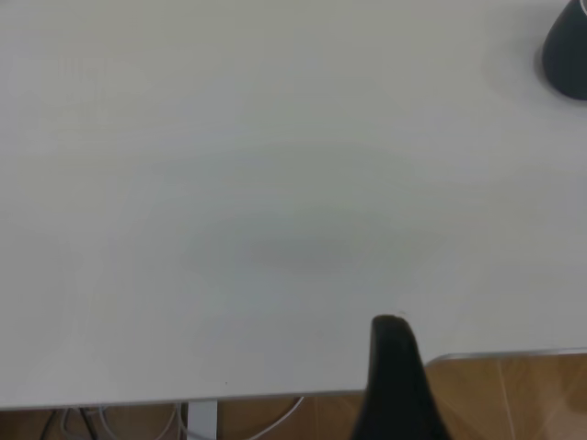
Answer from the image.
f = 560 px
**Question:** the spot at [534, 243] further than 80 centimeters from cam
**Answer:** Nope.

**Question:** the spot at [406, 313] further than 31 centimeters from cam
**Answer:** Yep.

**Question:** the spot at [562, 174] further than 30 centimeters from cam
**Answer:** Yep.

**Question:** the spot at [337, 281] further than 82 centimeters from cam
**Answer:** Nope.

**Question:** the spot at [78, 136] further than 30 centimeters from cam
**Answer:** Yep.

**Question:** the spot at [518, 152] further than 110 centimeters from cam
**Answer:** Nope.

